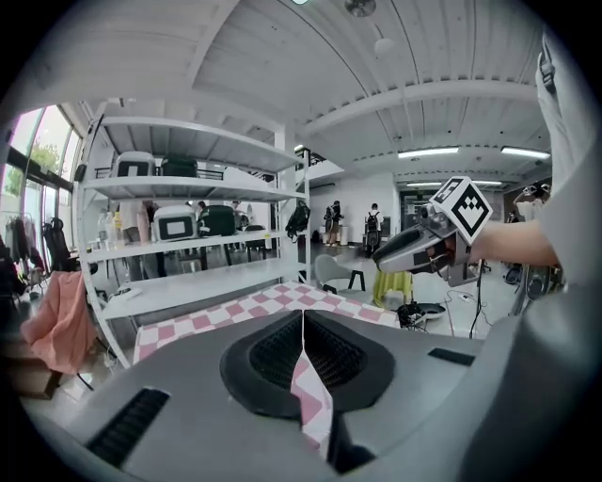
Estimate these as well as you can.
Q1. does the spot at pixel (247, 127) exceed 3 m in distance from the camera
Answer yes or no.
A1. yes

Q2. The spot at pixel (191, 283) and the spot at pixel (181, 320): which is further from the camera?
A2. spot at pixel (191, 283)

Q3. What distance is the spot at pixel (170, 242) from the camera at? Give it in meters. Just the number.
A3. 0.75

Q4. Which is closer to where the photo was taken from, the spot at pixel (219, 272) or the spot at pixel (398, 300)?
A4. spot at pixel (219, 272)

